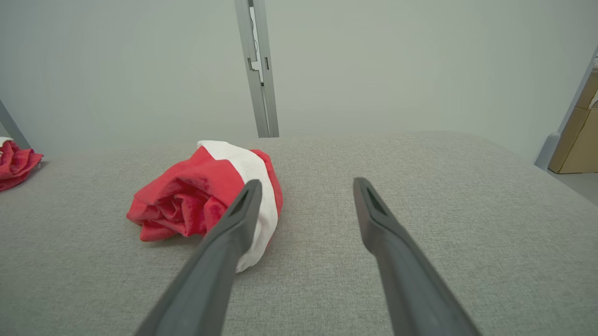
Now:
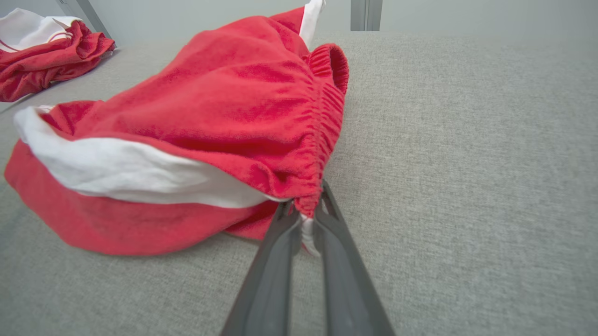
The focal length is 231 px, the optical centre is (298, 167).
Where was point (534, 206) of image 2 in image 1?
[320, 236]
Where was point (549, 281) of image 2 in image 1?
[321, 271]
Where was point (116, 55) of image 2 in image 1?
[45, 168]
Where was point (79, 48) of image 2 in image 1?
[11, 165]
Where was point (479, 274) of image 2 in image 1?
[288, 275]
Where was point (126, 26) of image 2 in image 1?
[47, 132]
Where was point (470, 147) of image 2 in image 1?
[295, 210]
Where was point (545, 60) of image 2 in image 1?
[351, 151]
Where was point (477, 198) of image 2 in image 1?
[293, 237]
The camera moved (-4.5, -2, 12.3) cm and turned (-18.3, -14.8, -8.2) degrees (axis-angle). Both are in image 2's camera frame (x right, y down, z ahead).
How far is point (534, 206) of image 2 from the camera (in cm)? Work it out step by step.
Same point in image 1: (320, 236)
Lens distortion: too large to triangulate
Depth ≈ 11.9 cm
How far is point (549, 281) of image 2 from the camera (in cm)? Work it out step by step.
Same point in image 1: (321, 271)
Lens distortion: too large to triangulate
Depth ≈ 9.8 cm
